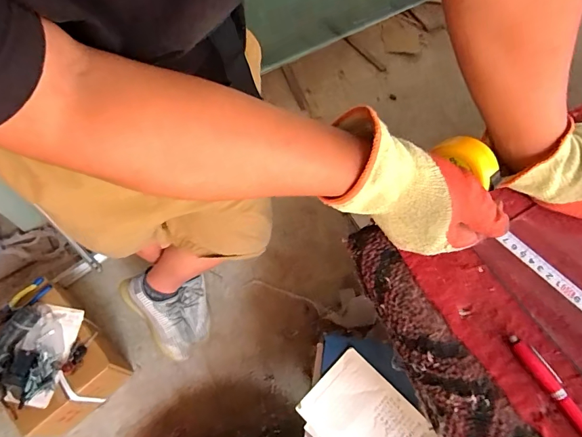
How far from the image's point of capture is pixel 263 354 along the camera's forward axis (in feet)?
3.803

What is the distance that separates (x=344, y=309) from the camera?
48.13 inches

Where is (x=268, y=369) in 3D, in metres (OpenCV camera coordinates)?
(-0.068, 0.454, 1.138)

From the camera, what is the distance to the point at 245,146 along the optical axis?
28.5 cm

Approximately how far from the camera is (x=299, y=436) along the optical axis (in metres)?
1.054

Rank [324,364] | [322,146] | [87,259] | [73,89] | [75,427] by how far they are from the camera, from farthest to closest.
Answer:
[87,259]
[75,427]
[324,364]
[322,146]
[73,89]

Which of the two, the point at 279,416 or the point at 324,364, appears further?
the point at 279,416

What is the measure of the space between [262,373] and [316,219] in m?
0.543

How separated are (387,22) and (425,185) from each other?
5.809 feet

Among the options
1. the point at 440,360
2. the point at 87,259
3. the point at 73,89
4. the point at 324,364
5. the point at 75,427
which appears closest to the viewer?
the point at 73,89

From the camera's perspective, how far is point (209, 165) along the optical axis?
0.887ft

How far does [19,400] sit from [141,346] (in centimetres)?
33.0

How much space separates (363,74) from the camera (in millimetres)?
1714

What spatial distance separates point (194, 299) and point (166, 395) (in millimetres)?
293

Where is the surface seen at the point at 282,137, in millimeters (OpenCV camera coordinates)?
(-7, -63, 303)

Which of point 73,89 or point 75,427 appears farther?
point 75,427

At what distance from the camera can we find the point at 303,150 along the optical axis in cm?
31.0

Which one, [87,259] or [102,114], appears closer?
[102,114]

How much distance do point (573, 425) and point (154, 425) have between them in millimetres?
1054

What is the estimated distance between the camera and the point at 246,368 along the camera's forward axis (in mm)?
1137

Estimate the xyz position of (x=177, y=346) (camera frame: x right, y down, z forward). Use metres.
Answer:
(-0.318, 0.359, 1.055)

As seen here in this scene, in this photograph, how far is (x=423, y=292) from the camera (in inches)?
15.25

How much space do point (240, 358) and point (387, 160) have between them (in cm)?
99.0
